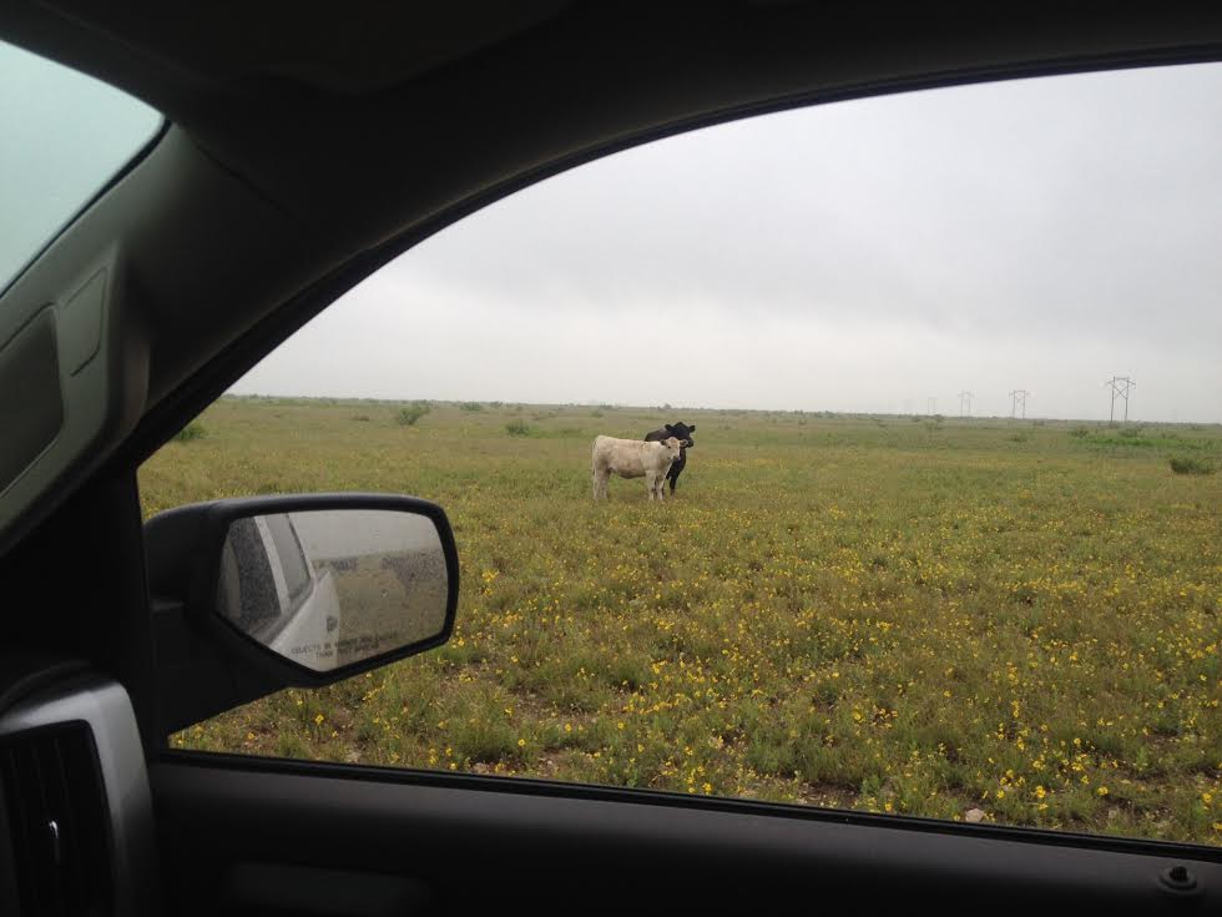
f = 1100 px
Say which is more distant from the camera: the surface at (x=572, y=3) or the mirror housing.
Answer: The mirror housing
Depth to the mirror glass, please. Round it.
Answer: 99cm
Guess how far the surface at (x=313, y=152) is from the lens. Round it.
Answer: 75cm
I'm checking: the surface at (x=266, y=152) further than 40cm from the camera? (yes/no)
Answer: Yes
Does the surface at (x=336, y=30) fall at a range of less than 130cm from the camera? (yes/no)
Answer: Yes
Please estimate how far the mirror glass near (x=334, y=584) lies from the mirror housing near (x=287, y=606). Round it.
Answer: 5cm
